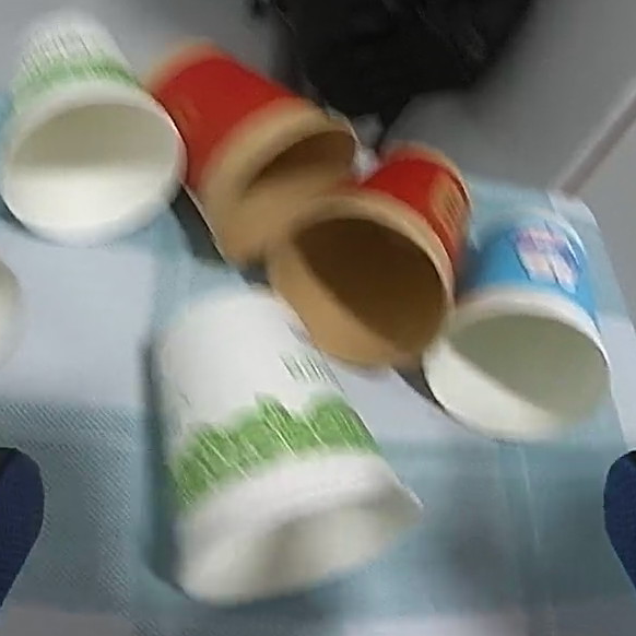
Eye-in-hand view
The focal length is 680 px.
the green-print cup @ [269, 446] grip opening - 2.3 inches
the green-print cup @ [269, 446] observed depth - 6.6 inches
